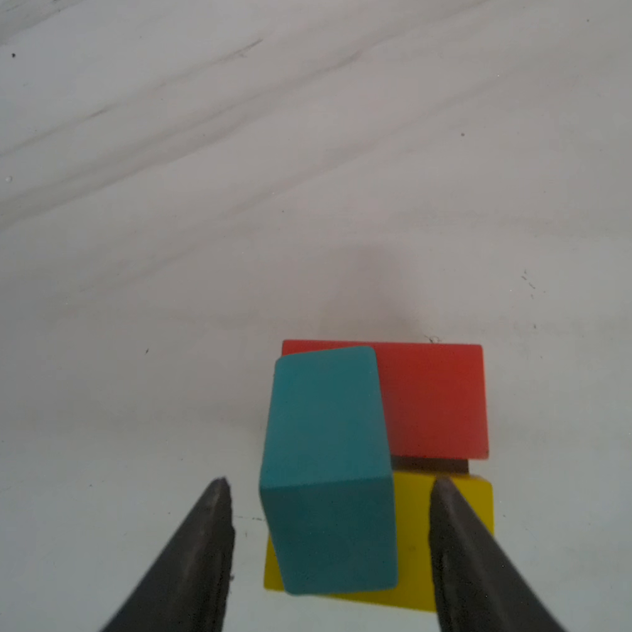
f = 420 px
The distance separating the teal block at pixel (325, 420) from the fingertips is 0.7 inches.
Along the tool axis, the red block at pixel (436, 400) sits beyond the tool tip by 1.2 inches.
Seen from the wrist camera, the red block at pixel (436, 400) is offset from the fingertips by 1.2 inches right.
